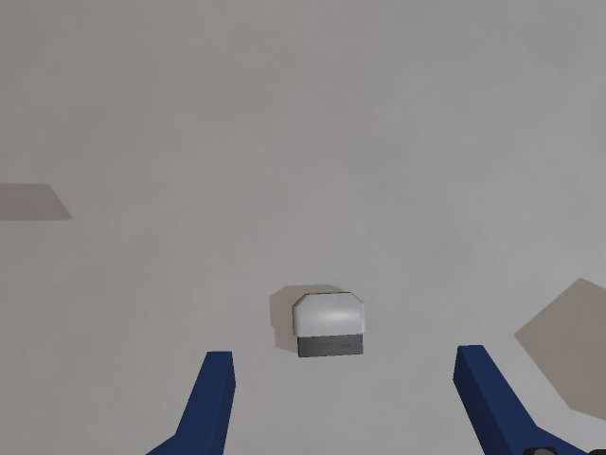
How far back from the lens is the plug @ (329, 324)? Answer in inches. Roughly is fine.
It's roughly 9 in from the lens.
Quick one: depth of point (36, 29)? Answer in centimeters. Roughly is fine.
Approximately 23 cm.
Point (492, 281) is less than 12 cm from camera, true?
No.
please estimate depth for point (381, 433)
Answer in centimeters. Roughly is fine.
It's roughly 23 cm from the lens.
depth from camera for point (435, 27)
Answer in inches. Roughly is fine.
Somewhere near 10 in.
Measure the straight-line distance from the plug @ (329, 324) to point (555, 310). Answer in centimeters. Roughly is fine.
13 cm
